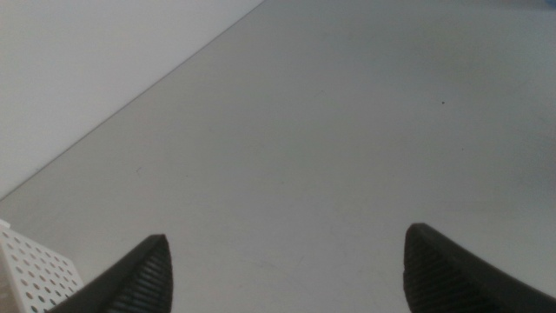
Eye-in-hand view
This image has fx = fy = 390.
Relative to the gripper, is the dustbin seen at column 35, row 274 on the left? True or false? true
